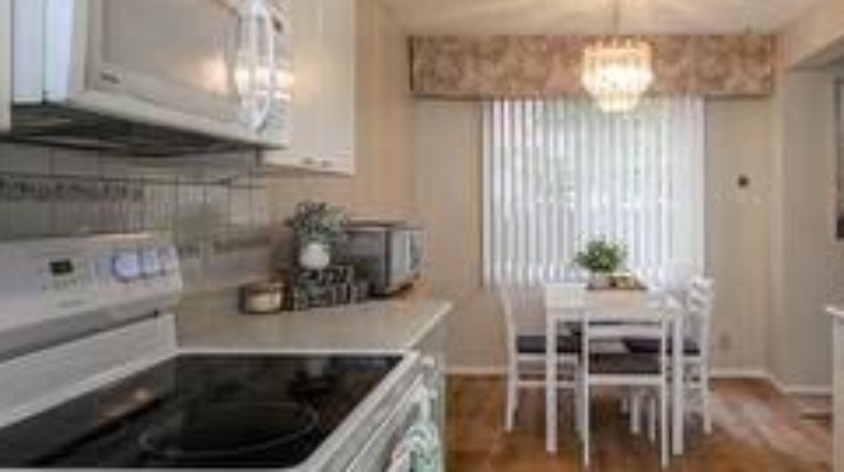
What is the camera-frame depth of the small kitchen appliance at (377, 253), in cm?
302.1
